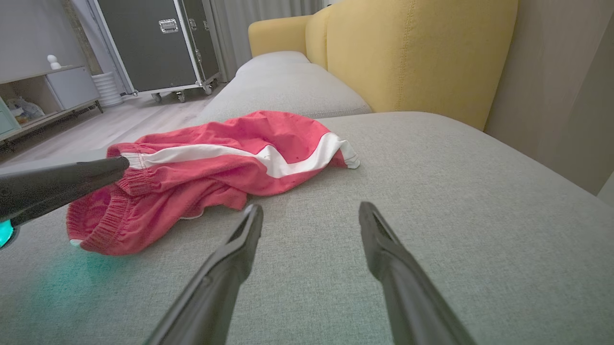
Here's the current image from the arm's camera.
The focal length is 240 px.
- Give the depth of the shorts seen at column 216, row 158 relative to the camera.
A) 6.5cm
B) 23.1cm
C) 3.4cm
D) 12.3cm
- B)
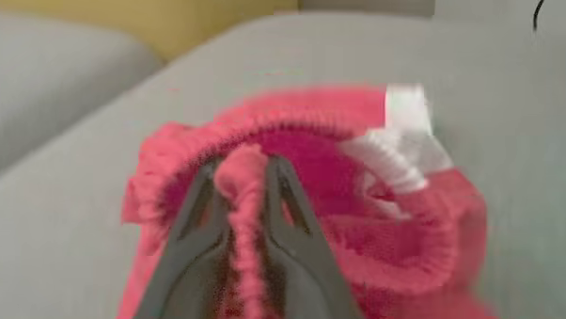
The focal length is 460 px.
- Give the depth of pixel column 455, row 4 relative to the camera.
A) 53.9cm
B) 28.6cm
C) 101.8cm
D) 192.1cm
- C)
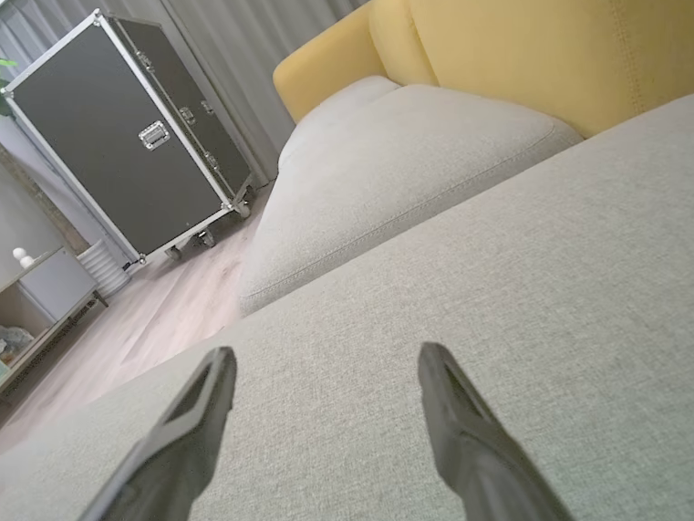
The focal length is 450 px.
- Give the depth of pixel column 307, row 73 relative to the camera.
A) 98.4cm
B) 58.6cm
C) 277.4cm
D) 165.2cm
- C)
